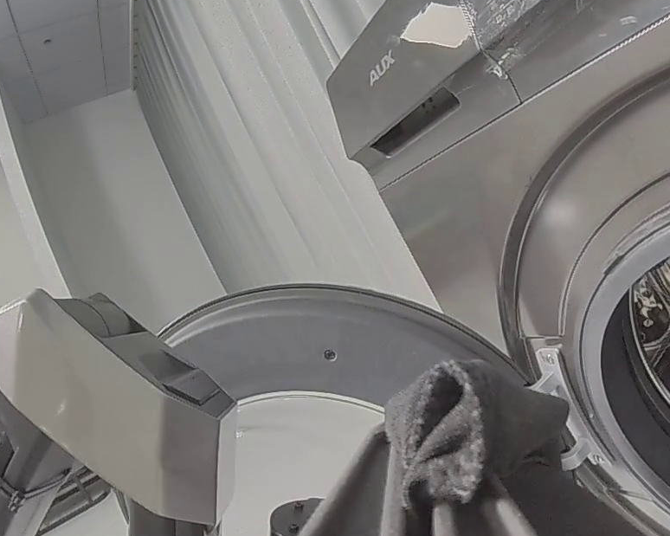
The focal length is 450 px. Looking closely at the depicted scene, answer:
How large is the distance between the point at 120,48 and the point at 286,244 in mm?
2746

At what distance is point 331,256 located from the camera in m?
1.901

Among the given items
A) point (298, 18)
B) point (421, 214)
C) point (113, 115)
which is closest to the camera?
point (421, 214)

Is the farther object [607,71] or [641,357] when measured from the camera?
[641,357]

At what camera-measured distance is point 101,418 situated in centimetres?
23.0

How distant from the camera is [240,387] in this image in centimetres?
39.6

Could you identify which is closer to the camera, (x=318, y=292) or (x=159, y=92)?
(x=318, y=292)

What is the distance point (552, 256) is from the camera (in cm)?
30.1

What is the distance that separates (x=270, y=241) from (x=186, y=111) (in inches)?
46.59

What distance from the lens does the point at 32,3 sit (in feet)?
8.146

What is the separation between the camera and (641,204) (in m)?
0.220

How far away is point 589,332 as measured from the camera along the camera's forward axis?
298 millimetres

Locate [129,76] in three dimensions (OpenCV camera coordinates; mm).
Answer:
(-2093, -1805, 4061)

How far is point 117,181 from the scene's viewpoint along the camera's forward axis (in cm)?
406.8

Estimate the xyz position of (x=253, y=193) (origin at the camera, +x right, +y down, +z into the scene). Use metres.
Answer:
(-0.440, -0.388, 2.382)

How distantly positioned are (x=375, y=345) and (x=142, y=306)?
4103 millimetres

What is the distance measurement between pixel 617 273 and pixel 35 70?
4320mm

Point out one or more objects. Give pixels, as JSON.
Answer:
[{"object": "pinched cloth", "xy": [449, 415]}]
